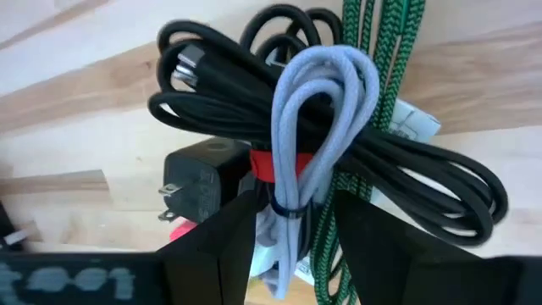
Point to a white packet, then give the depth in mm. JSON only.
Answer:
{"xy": [415, 123], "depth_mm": 117}

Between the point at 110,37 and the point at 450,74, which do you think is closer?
the point at 450,74

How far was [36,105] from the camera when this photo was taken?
0.268m

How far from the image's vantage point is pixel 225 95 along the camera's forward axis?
0.316ft

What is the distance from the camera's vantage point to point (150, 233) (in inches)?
10.19

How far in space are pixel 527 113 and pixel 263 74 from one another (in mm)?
127

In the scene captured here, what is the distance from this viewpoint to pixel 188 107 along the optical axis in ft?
0.326

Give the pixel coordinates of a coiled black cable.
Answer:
(406, 181)

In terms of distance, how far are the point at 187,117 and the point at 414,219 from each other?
93mm

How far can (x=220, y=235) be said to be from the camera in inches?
2.70

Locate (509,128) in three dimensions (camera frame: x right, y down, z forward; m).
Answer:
(0.115, -0.013, 0.132)

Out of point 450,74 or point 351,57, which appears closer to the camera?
point 351,57

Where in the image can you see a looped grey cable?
(318, 94)

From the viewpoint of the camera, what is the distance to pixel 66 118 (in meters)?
0.257

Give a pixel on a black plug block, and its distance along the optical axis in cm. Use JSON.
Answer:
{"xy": [199, 186], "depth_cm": 12.1}

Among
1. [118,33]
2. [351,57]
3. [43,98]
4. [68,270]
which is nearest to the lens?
[68,270]

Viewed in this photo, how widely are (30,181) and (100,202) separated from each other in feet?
0.374

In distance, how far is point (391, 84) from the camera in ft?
0.365

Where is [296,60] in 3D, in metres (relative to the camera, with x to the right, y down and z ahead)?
(0.007, -0.029, 0.084)

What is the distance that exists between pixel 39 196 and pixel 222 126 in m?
0.337

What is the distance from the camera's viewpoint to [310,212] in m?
0.122
